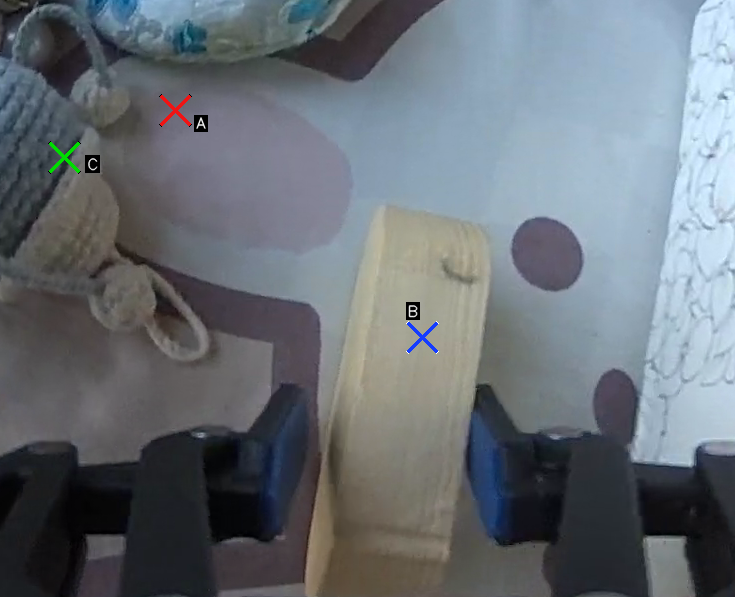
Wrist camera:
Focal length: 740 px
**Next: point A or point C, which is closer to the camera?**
Point C.

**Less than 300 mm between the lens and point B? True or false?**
True.

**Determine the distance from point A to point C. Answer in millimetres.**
51 mm.

